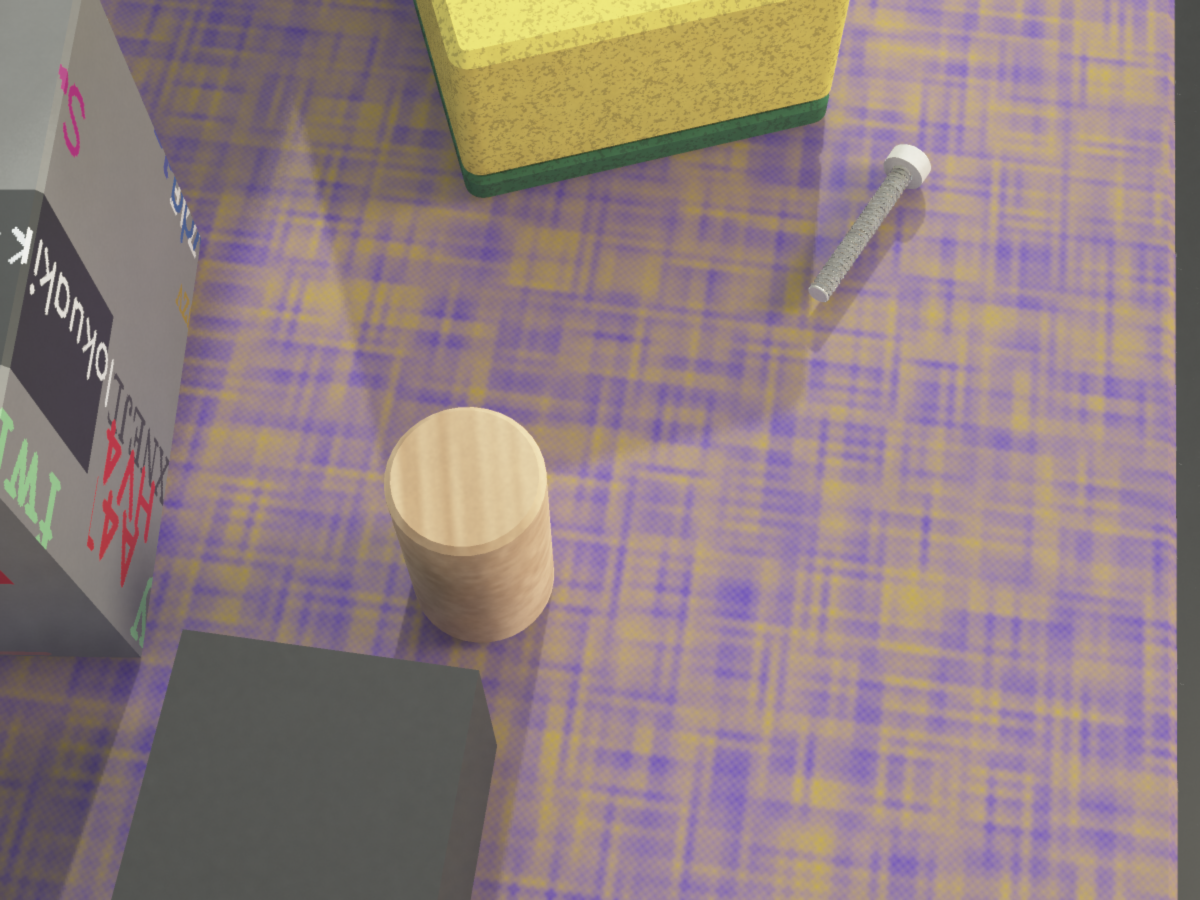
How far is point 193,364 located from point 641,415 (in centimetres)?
7.6

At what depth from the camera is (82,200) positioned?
0.214 m

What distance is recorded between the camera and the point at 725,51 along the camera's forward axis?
259 millimetres

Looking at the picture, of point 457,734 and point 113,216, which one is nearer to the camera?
point 457,734

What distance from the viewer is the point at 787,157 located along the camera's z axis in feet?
0.929

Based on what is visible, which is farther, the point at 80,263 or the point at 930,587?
the point at 930,587

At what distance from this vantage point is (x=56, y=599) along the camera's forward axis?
0.719 ft

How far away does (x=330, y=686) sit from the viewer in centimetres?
20.2

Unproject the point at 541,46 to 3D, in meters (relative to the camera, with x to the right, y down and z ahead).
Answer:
(-0.009, -0.063, 0.247)

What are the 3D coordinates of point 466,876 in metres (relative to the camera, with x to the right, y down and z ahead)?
(-0.019, 0.059, 0.220)

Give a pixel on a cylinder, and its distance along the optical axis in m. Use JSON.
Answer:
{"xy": [473, 522], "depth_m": 0.211}

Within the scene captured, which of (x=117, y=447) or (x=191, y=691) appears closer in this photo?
(x=191, y=691)

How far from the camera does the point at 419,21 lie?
0.960 ft

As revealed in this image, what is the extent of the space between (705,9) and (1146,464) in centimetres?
10.2

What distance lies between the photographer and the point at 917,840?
233 millimetres

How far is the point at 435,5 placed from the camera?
251 millimetres

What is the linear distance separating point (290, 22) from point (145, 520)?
105 millimetres

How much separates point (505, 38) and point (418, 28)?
0.055 meters
